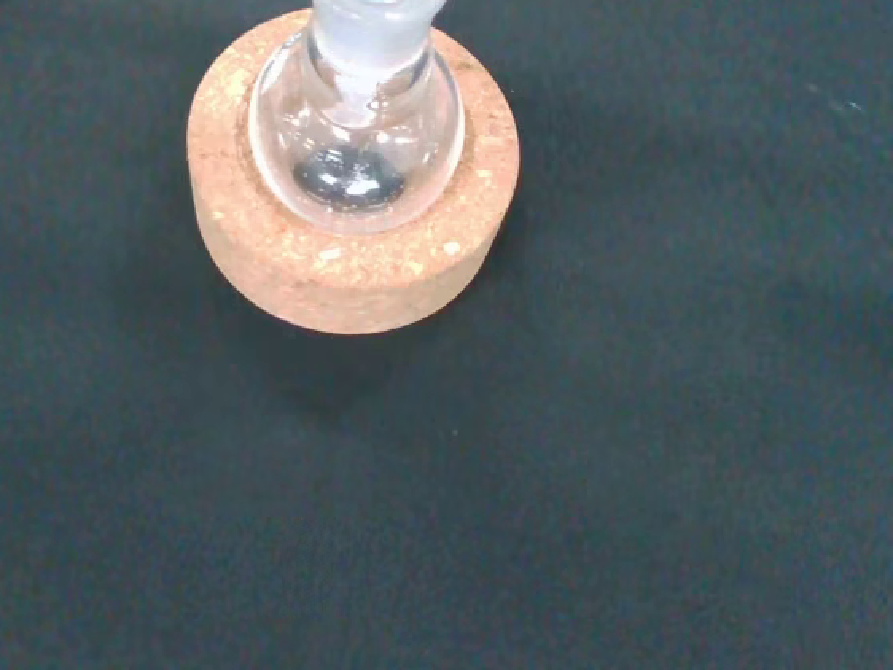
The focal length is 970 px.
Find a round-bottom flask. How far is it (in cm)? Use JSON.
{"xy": [357, 116], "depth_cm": 21.0}
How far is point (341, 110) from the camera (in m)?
0.209
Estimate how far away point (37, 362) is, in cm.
22.8
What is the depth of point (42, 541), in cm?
21.1
